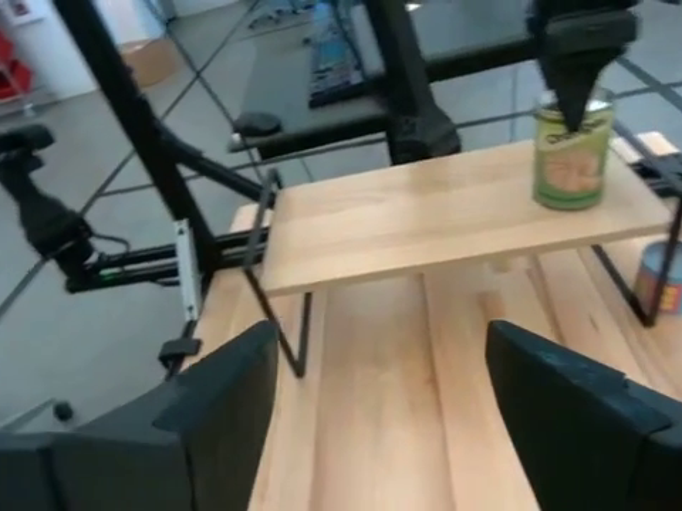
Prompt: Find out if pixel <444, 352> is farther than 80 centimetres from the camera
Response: No

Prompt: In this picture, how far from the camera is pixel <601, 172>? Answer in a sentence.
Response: The picture puts pixel <601, 172> at a depth of 42.8 centimetres.

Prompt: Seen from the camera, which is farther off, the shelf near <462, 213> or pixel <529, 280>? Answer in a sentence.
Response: In this photo, of the shelf near <462, 213> and pixel <529, 280>, the more distant one is pixel <529, 280>.

